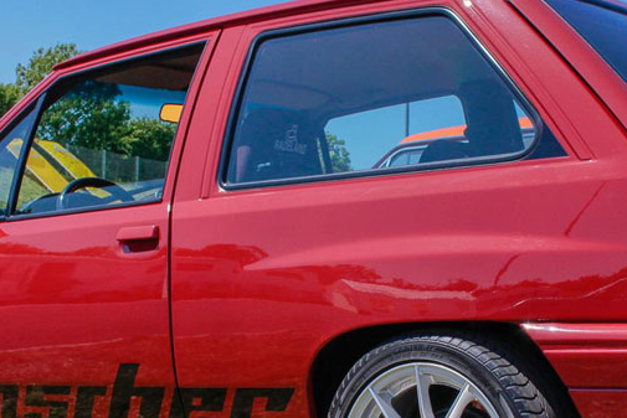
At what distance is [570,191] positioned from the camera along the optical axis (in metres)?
2.33

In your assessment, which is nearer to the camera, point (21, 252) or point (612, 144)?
point (612, 144)

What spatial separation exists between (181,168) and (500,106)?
1.07 meters

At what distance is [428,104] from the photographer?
9.62 feet

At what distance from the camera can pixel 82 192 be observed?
347 cm

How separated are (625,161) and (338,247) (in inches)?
31.3

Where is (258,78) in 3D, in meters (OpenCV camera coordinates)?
(-0.17, -0.41, 3.16)

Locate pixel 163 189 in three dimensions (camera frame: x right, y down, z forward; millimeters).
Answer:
(-478, -60, 3179)

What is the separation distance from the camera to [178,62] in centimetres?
345

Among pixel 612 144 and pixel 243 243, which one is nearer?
pixel 612 144

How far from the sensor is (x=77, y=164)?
3674 millimetres

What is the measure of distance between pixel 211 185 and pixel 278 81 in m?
0.40

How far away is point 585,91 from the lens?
2.44 meters

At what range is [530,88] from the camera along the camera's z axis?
253cm

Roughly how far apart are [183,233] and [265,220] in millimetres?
309

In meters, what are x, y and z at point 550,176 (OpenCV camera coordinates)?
(0.58, -0.08, 2.38)

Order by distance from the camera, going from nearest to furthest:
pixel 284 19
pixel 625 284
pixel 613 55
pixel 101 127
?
pixel 625 284, pixel 613 55, pixel 284 19, pixel 101 127

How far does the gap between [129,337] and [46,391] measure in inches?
19.4

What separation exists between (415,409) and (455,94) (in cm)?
90

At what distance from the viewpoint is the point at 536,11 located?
264 centimetres

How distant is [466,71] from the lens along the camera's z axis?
2754mm

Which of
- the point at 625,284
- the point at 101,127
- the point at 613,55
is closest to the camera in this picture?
the point at 625,284
